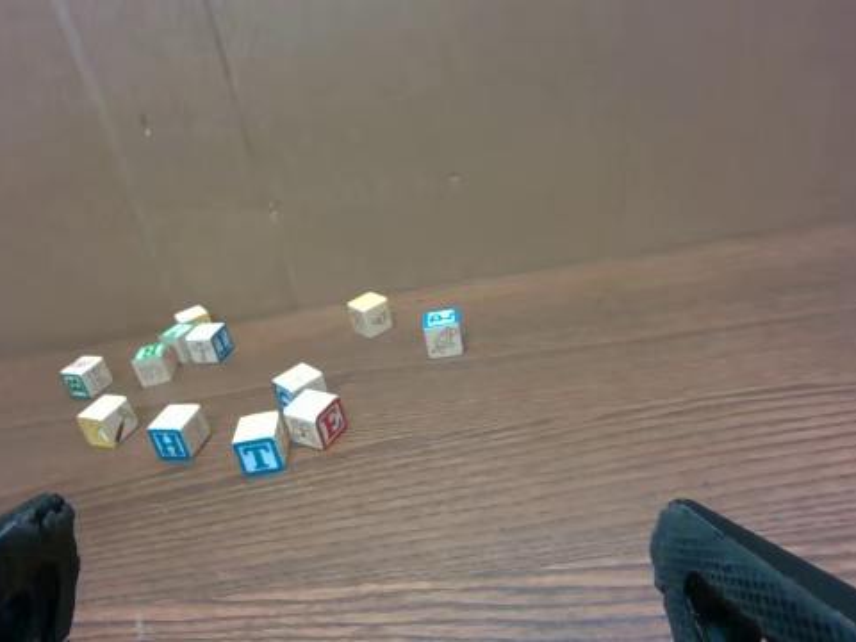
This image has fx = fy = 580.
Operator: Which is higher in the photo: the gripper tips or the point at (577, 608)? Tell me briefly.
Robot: The gripper tips are higher in the photo.
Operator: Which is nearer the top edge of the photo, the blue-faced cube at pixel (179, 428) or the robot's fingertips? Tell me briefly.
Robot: The blue-faced cube at pixel (179, 428) is closer to the top edge than the robot's fingertips.
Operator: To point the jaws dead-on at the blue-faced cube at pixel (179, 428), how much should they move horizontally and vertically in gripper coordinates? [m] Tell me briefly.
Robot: Go 0.149 meters left and 0.180 meters down.
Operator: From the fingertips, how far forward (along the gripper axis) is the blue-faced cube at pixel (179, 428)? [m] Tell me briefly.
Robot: 0.281 meters forward.
